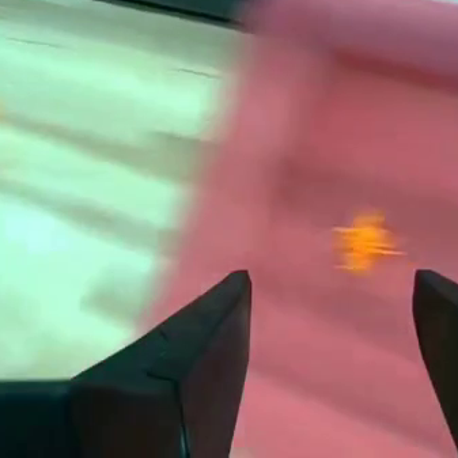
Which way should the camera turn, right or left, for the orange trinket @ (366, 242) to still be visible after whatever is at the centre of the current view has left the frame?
right

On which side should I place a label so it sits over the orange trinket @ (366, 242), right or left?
right

